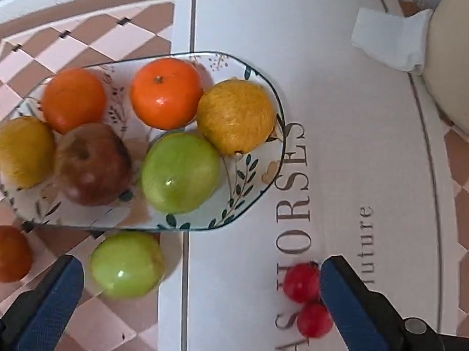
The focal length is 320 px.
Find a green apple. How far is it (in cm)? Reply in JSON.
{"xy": [180, 168], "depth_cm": 21.7}
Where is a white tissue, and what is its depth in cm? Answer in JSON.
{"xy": [390, 40], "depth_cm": 26.7}
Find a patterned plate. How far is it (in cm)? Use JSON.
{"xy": [247, 175], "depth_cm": 25.3}
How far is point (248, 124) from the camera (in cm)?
21.7
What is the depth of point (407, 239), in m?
0.23
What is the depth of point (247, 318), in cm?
23.4
